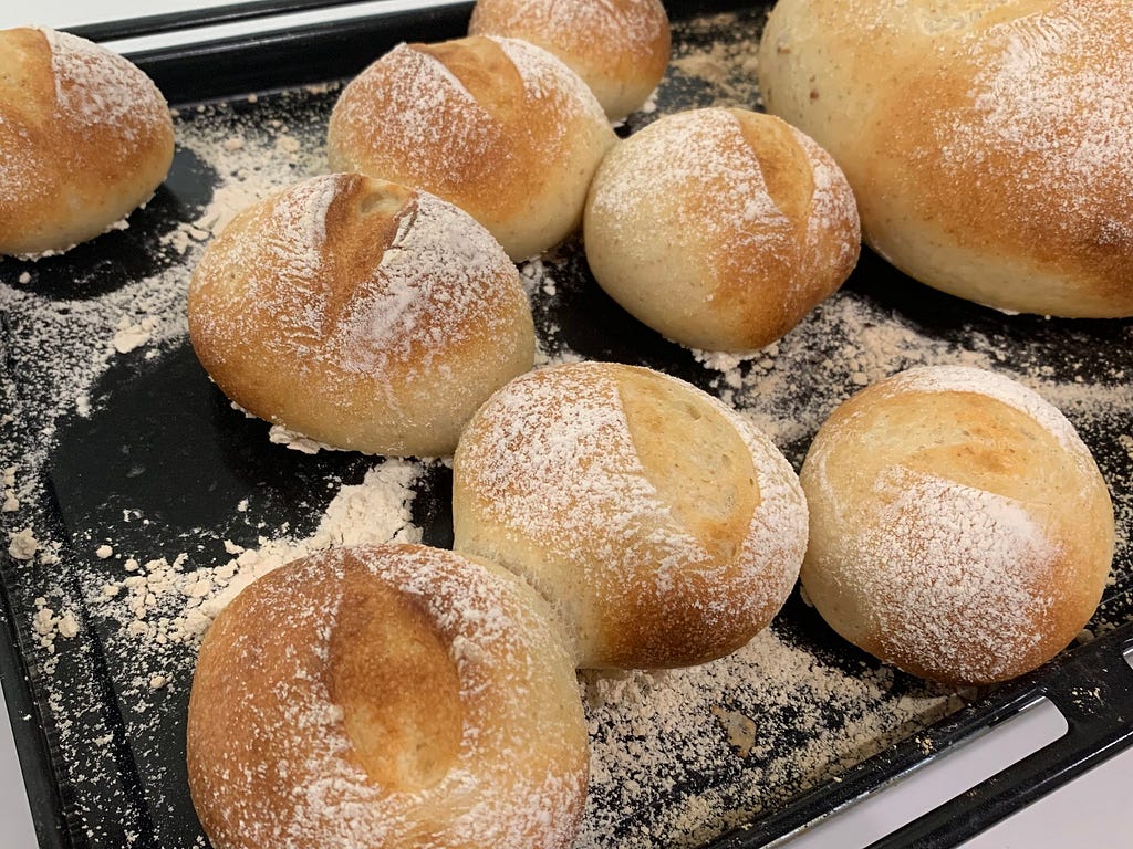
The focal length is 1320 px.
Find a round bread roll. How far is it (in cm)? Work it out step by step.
Pixel: (630, 512)
Opposite edges: (470, 423), (787, 594)
Apparent span = √((787 − 470)² + (594 − 423)²) = 360 px
Physical span ≈ 8.7 cm
Distance from the camera = focal length × physical span ÷ apparent span = 1320 × 8.7 ÷ 360 = 31.9 cm
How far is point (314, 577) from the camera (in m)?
0.300
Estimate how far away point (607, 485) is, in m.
0.315
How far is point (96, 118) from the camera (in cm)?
38.7
